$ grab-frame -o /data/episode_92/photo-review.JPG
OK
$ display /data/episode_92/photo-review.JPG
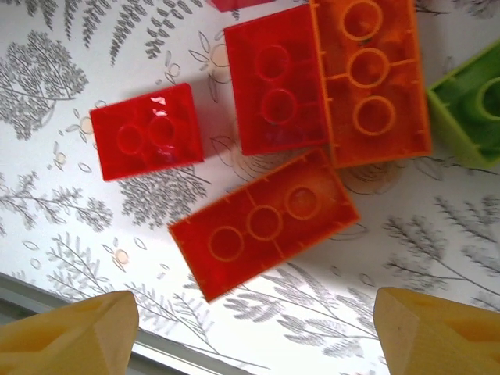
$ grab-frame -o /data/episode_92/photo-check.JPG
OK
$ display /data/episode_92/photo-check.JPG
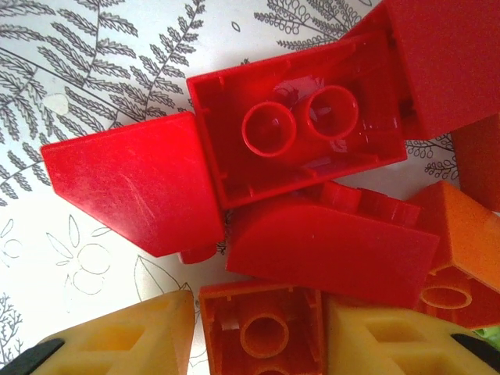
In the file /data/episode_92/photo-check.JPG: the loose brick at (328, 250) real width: 1.0 inches
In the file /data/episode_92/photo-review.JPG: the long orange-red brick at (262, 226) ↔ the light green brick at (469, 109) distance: 3.1 inches
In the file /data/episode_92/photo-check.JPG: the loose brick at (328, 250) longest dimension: 1.9 inches
